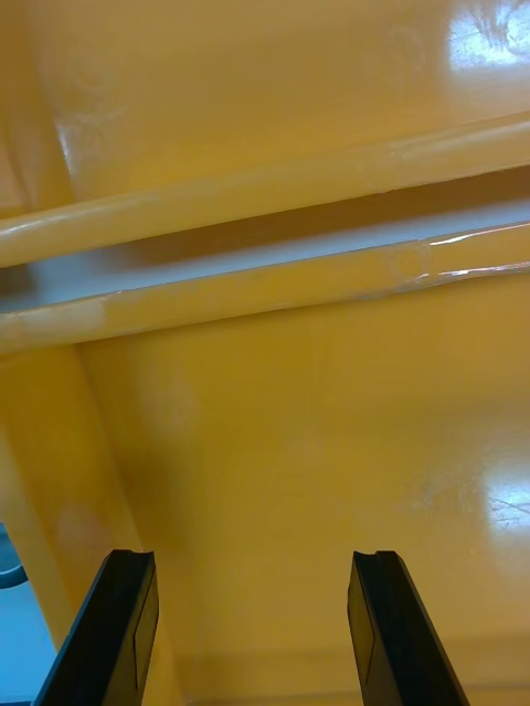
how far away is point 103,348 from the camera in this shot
That's 22.6 centimeters.
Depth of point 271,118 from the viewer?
About 18.8 centimeters.
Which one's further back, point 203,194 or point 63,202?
It's point 63,202.
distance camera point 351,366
Approximately 22.0 centimeters.
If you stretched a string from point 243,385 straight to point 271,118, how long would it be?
Somewhere around 12.6 centimeters.
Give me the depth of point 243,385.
22.7 centimeters or so.
